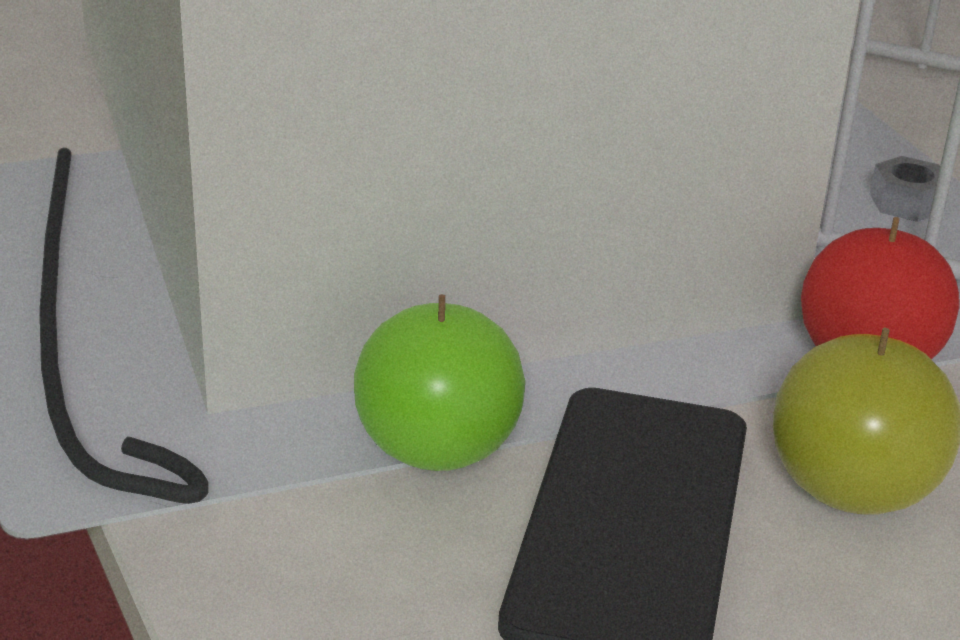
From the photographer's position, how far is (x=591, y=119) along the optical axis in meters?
0.604

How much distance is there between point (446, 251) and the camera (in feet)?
2.016

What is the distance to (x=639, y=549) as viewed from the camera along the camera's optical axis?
549 mm

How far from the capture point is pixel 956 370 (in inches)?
26.31

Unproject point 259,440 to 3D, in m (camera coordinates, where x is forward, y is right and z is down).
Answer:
(0.606, -0.084, 0.046)

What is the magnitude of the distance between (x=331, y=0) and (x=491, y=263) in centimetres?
13.0

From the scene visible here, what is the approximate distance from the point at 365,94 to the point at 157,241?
0.575 feet

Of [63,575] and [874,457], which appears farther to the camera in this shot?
[63,575]

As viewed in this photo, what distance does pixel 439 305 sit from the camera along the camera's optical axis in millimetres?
570

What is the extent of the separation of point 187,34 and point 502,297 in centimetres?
17.0

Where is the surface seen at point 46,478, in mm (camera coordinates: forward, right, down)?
(582, -158, 58)

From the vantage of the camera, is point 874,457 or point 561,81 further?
point 561,81

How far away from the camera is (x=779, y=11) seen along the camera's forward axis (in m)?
0.605

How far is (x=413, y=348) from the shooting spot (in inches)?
22.22

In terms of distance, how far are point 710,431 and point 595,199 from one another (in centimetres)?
10.1

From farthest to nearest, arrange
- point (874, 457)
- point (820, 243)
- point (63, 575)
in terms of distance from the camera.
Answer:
point (63, 575) → point (820, 243) → point (874, 457)

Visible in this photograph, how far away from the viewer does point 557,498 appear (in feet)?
1.872

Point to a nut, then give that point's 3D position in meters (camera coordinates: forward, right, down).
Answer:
(904, 187), at (0.765, 0.203, -0.064)
